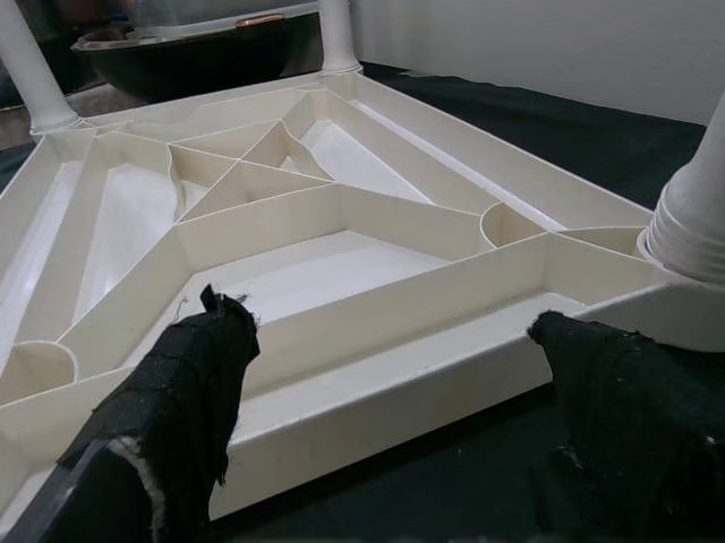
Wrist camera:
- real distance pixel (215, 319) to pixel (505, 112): 15.9 inches
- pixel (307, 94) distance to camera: 18.3 inches
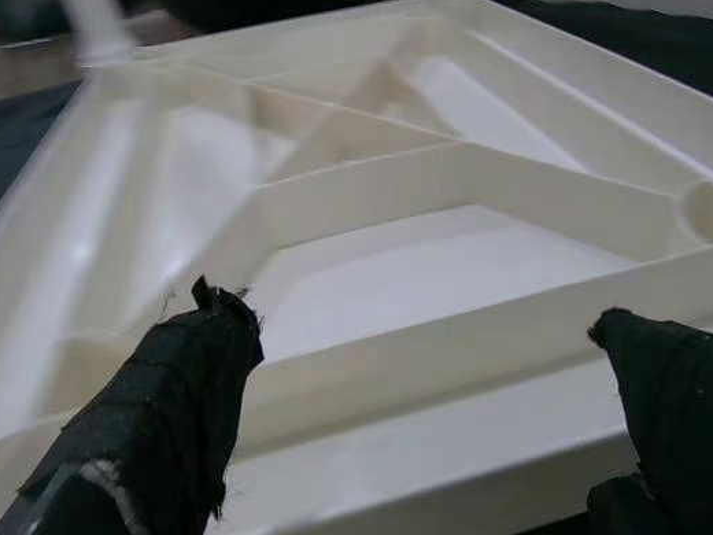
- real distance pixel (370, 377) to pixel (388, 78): 9.8 inches
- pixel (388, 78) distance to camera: 13.4 inches
